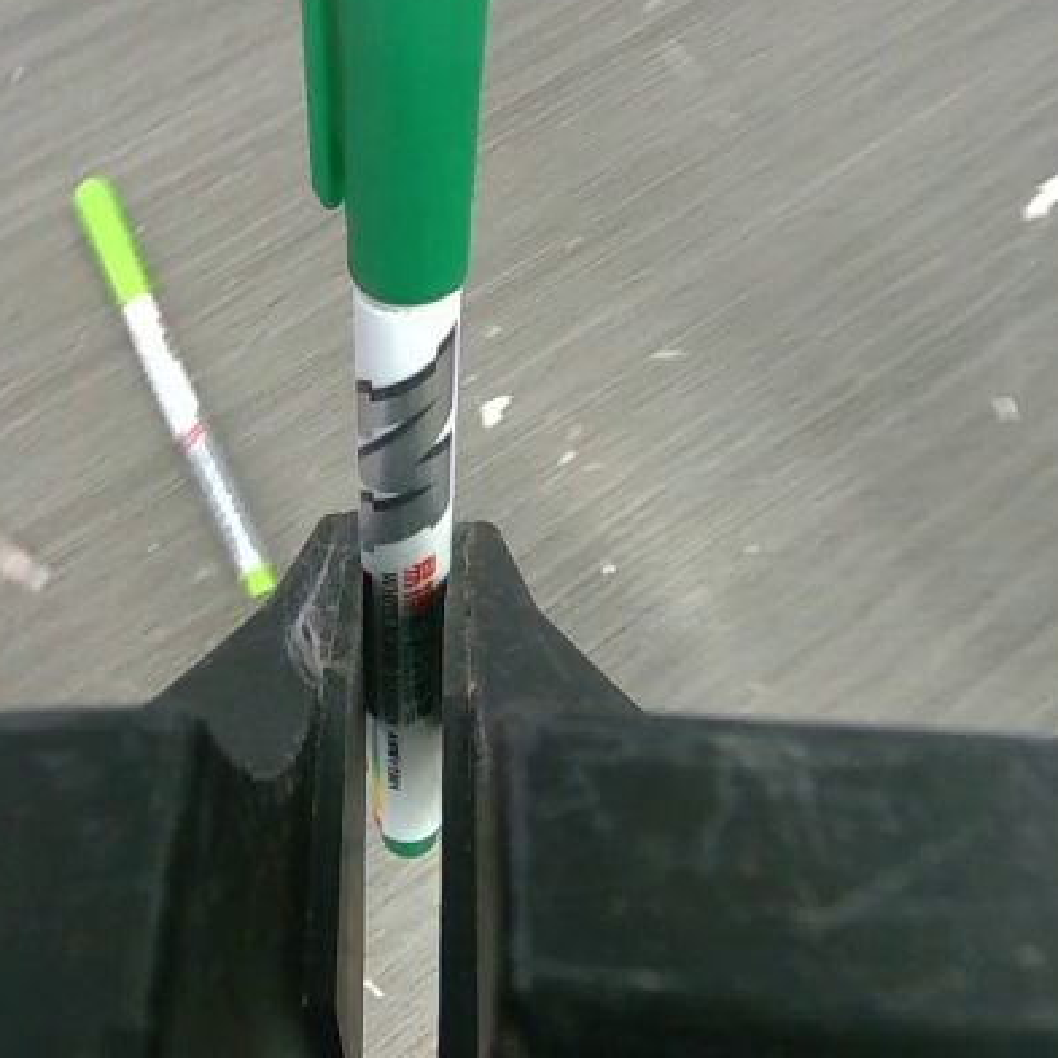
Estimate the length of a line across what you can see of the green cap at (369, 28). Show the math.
True size ~ 1.3 cm
Edge pixels: (304, 24), (482, 37)
Apparent size = sqrt((482 - 304)**2 + (37 - 24)**2) = 178 px
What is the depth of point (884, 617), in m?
0.347
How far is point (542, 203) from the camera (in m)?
0.367
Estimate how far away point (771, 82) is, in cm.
39.0
